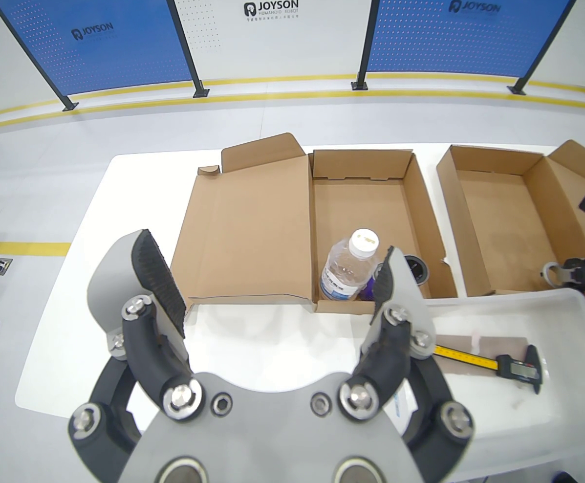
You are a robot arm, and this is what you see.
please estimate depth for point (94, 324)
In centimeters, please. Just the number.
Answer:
40.1
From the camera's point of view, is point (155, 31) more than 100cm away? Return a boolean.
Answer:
True
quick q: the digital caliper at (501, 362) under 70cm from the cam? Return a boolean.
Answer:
True
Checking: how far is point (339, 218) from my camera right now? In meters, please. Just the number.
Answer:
0.494
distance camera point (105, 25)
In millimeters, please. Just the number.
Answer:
1649
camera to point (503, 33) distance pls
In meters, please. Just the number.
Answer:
1.725
